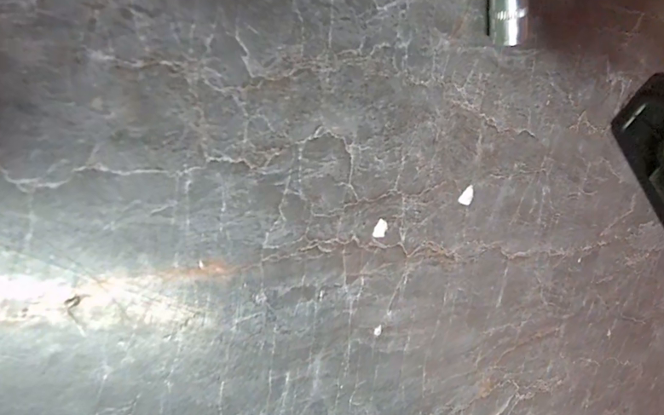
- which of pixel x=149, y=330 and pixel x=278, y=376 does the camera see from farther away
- pixel x=278, y=376
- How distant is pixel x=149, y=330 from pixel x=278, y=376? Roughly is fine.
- about 57 mm
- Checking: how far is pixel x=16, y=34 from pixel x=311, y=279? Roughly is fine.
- about 116 mm
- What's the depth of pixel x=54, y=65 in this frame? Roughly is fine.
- about 128 mm
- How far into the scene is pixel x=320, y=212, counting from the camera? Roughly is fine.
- about 194 mm
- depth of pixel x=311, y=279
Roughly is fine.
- about 203 mm
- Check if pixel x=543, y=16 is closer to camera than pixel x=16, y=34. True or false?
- false
